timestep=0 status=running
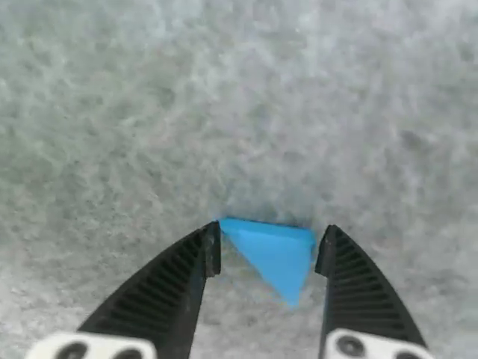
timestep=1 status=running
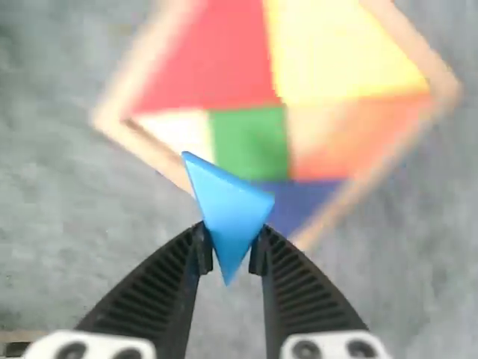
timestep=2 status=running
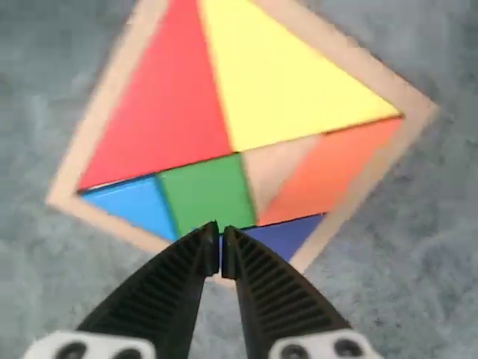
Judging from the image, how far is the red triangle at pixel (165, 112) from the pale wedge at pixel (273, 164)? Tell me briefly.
50 mm
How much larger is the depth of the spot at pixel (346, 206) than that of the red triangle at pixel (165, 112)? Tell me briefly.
It's 21 mm farther away.
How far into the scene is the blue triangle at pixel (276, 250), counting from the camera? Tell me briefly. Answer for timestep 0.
I'd say 121 mm.
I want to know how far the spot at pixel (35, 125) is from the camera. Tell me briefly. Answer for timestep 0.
105 mm or so.
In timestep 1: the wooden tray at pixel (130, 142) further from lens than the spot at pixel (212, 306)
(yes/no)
no
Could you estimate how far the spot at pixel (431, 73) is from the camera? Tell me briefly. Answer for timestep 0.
About 105 mm from the camera.
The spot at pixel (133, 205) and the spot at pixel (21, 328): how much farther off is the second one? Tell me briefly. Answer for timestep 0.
My estimate is 24 mm.
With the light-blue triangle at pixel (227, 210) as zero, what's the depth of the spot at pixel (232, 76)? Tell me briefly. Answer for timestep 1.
Roughly 33 mm farther from the camera.
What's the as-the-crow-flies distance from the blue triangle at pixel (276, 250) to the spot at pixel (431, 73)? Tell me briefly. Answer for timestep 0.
About 76 mm.
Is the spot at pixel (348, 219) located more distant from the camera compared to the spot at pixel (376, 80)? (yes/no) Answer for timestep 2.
yes
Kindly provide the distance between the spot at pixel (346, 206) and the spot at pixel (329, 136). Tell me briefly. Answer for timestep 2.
Roughly 37 mm.
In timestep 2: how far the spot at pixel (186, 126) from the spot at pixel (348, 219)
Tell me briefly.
I get 90 mm.
